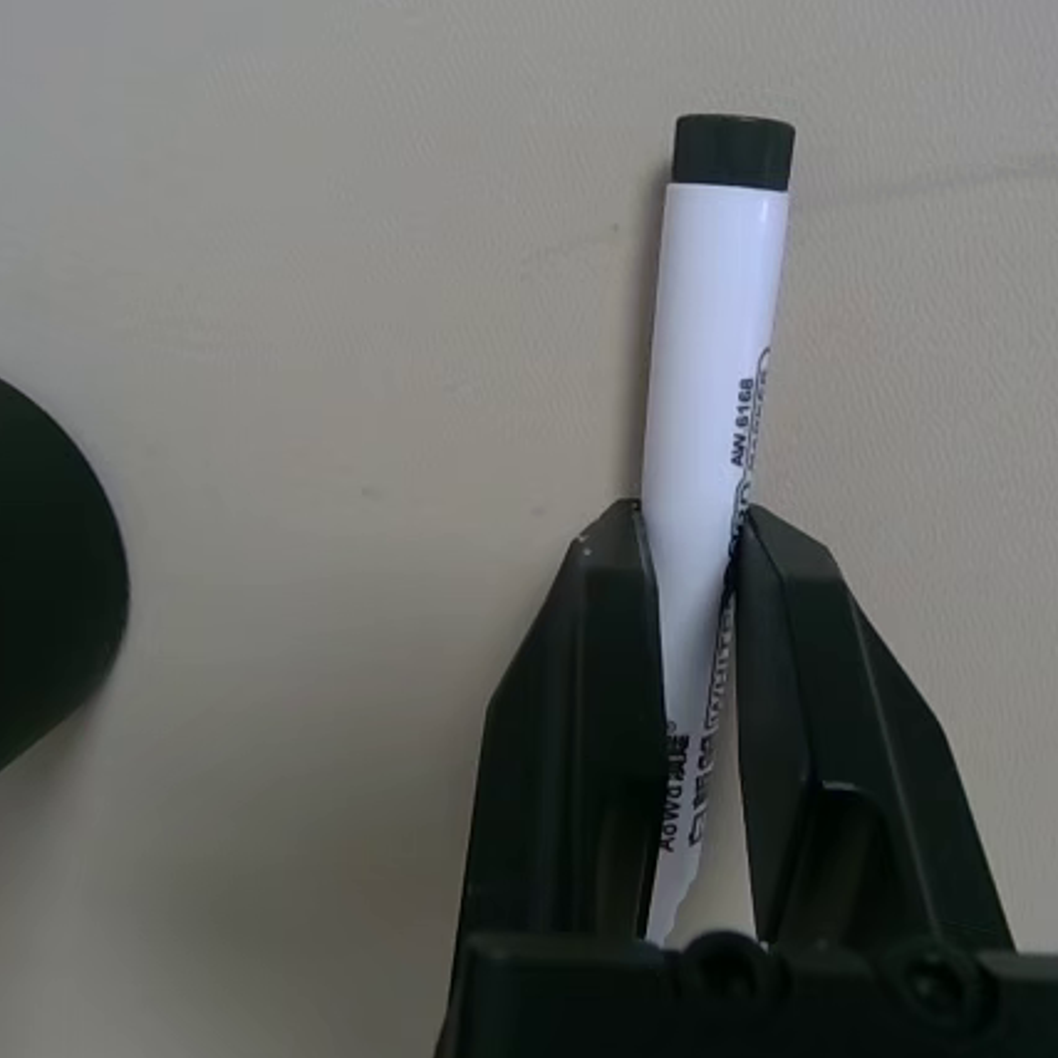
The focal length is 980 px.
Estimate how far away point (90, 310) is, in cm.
13.9
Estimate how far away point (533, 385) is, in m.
0.133
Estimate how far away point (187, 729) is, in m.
0.152
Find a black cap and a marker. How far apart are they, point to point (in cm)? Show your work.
Black cap: at (724, 149), depth ≈ 10.6 cm
Marker: at (724, 236), depth ≈ 10.8 cm
Difference across the image ≈ 0.9 cm
Depth difference = 10.8 − 10.6 = 0.2 cm
Total distance = √(difference across the image² + depth difference²) = √(0.9² + 0.2²) = 0.9 cm
